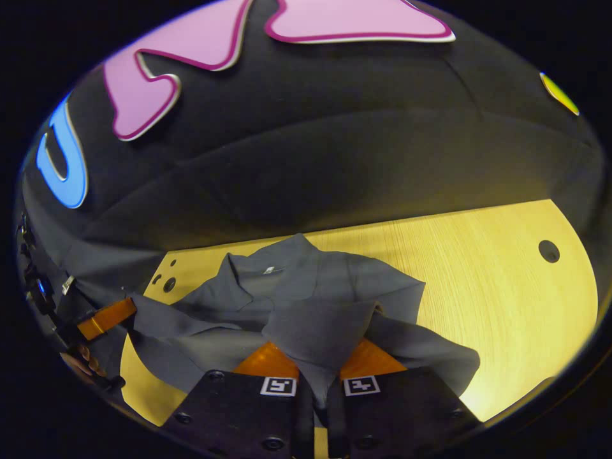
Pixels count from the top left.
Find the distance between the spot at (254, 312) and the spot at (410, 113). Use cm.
Roughly 36.6cm in a straight line.
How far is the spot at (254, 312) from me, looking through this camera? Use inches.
Roughly 11.9in.
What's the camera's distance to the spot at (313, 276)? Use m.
It's 0.314m away.
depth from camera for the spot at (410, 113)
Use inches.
I'd estimate 5.7in.
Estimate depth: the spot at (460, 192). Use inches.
Looks like 9.5in.
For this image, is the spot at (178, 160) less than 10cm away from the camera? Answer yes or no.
No.
